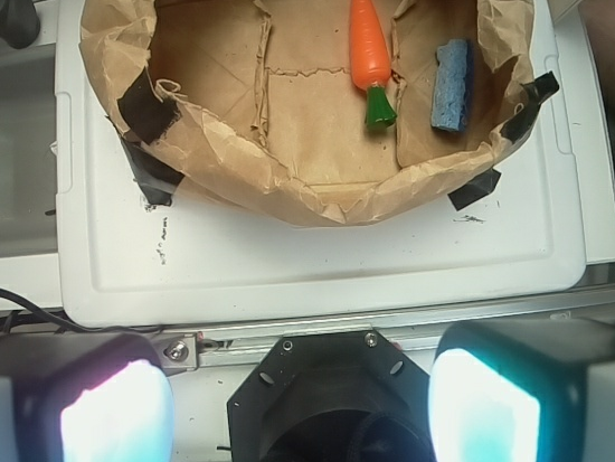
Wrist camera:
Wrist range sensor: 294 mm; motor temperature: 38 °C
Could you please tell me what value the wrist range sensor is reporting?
294 mm
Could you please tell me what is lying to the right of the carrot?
A blue block-like object is lying to the right of the carrot.
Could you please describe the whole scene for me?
An open brown paper bag, held with pieces of black tape, sits on a white plastic surface. Inside it are an orange toy carrot with a green top and a blue block-like object. Black gripper hardware and two brightly glowing areas are visible near the bottom of the view.
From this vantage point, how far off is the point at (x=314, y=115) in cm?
29cm
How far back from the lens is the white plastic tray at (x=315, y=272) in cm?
28cm
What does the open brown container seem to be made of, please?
Brown paper
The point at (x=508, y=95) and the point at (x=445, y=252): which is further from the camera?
the point at (x=445, y=252)
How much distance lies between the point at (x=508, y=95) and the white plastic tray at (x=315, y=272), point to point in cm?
17cm
